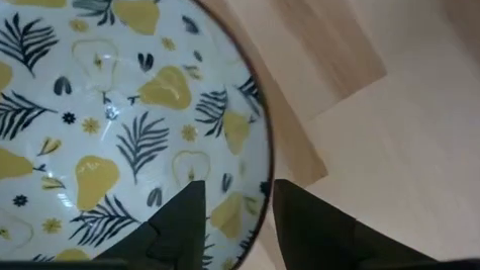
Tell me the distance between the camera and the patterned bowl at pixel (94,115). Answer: Approx. 15.5 centimeters
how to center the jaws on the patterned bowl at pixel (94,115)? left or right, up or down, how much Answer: Left: 6.6 centimeters, up: 1.3 centimeters
